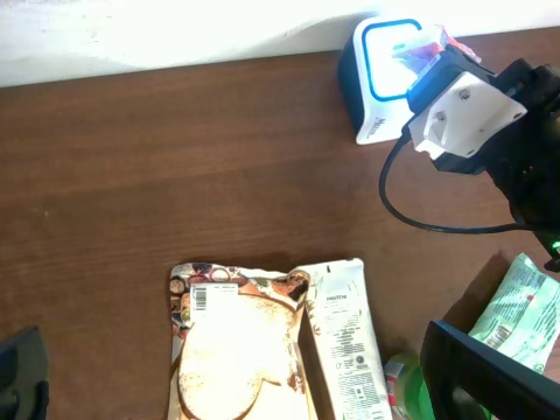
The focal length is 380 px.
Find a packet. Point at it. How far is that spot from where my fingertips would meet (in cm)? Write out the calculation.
Where the fingertips would meet: pixel (234, 345), depth ≈ 9.5 cm
Packet: pixel (237, 305), depth ≈ 39.3 cm
Ahead = object depth − fingertip depth = 39.3 − 9.5 = 29.8 cm
Right of the fingertips ≈ 0.0 cm
Down from the fingertips ≈ 6.4 cm
Straight-line distance = √(ahead² + right² + down²) = √(29.8² + 0.0² + 6.4²) = 30.5 cm
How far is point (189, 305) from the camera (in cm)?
39.6
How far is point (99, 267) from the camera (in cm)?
41.7
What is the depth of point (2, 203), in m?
0.43
